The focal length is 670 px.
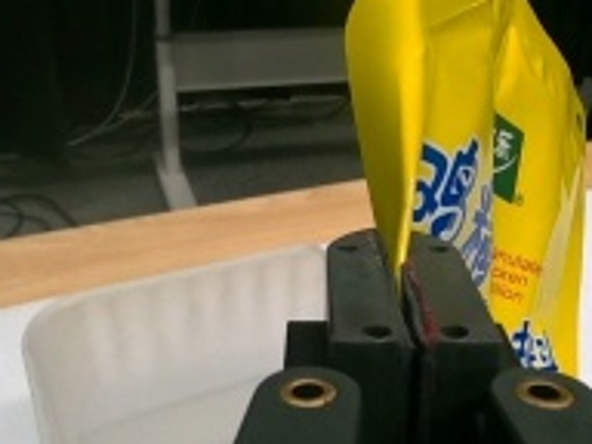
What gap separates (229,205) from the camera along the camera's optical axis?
20.28 inches

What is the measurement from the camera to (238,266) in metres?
0.27

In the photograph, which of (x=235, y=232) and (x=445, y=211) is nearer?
(x=445, y=211)

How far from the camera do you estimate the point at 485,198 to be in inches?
5.14

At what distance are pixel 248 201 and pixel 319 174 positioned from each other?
1296mm

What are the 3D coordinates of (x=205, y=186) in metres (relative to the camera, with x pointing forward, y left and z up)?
(1.719, 0.229, 0.088)

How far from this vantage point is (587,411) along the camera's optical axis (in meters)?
0.07

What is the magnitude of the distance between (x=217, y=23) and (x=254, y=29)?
102 mm

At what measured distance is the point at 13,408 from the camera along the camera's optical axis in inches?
12.71

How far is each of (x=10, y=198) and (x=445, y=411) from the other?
5.695ft

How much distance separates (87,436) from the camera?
0.774 feet

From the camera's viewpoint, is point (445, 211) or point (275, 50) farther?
point (275, 50)

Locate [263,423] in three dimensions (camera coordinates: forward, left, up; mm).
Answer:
(66, 3, -20)

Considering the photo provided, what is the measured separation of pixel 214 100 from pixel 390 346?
2002mm

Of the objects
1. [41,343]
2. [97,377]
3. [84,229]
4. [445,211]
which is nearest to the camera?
[445,211]

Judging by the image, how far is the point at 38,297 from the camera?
0.42m

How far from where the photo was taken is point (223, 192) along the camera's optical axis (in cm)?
169.7

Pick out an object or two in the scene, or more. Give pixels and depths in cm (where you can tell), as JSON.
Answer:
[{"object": "pouch", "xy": [485, 140]}, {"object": "tub", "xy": [149, 356], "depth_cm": 27.0}]
